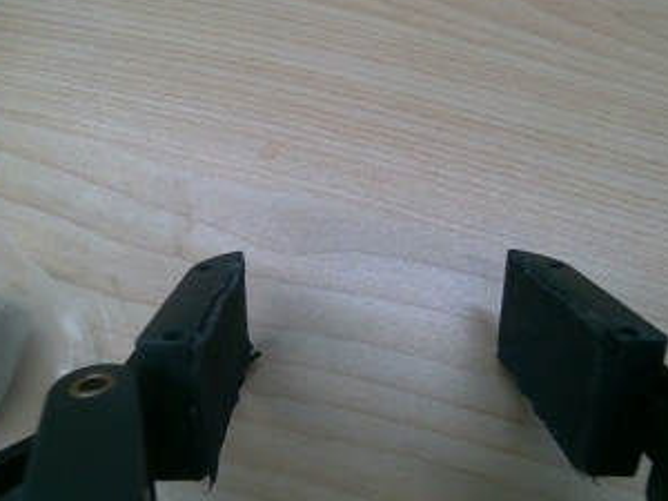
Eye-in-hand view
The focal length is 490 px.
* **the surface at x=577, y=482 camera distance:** 0.095m
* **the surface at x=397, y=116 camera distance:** 0.138m
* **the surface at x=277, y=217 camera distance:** 0.124m
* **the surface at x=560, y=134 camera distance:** 0.134m
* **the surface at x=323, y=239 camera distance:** 0.121m
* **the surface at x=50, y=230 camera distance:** 0.124m
